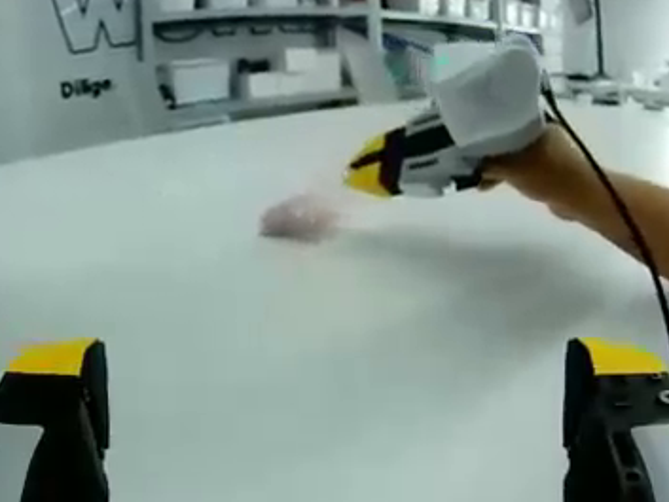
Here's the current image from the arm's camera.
> Identify whichever of the spot at (279, 448) and the broad white table @ (290, 379) lies farther from the camera. Format: JSON
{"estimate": "broad white table @ (290, 379)"}
> How far is the broad white table @ (290, 379) away from the spot at (410, 220)? (in cm) Format: JSON
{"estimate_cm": 25.1}
> Let me know the depth of the spot at (114, 288). (in cm) Format: JSON
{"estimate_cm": 31.1}
> how far away is the spot at (8, 14) from the camera in this shot
(in cm) Format: JSON
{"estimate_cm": 160.1}
> What distance separates the spot at (86, 108) from the camera? (in cm) Format: JSON
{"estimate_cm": 223.6}
> Estimate depth: the spot at (351, 16). (in cm) Format: JSON
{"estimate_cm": 265.0}
> How far is the spot at (8, 14) from the spot at (351, 16)? (in cm) Format: JSON
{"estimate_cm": 252.4}
> Check: the spot at (410, 220) nearer than 90cm to camera? Format: JSON
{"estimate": true}
